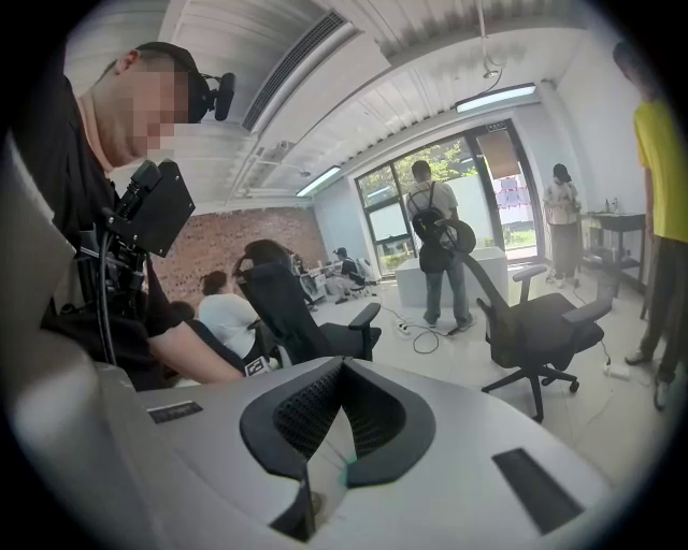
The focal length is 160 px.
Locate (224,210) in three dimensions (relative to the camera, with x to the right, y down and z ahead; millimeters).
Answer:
(-3238, -1764, 3953)

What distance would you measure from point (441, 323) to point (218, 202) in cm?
597.6

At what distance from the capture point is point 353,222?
218.36 inches

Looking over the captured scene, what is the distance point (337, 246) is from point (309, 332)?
5618 millimetres

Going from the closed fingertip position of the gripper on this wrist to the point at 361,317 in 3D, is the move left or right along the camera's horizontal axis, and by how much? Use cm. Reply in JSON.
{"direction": "right", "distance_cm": 17.4}

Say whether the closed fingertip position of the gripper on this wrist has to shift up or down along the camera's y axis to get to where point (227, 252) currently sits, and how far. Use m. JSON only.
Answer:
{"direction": "up", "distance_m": 0.557}

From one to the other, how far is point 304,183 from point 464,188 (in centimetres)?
497.7

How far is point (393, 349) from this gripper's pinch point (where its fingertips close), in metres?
2.372

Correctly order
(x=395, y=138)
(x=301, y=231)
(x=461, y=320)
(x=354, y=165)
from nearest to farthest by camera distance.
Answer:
(x=461, y=320), (x=395, y=138), (x=354, y=165), (x=301, y=231)

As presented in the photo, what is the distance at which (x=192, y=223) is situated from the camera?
3326 mm

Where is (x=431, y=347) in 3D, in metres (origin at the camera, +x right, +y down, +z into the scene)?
(1.231, 0.993, 1.813)

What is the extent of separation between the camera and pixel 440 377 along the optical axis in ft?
4.333

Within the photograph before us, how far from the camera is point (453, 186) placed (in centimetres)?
362.1

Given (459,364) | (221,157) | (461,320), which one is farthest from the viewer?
(221,157)

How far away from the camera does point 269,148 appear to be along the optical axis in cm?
298.9

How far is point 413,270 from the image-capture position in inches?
115.31

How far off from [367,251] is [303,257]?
90.51 inches

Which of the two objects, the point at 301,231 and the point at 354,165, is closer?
the point at 354,165

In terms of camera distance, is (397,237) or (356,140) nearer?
(356,140)

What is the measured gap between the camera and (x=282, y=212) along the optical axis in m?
5.365

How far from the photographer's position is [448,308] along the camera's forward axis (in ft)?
8.276

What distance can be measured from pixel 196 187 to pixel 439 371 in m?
5.803

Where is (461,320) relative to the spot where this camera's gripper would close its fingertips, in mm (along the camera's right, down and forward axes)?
(1728, 630, 1751)

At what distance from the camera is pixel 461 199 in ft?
11.778

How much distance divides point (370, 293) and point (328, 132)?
4.452 metres

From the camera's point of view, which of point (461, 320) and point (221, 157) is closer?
point (461, 320)

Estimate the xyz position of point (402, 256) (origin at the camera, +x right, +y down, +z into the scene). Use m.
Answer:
(2.209, -0.505, 5.198)
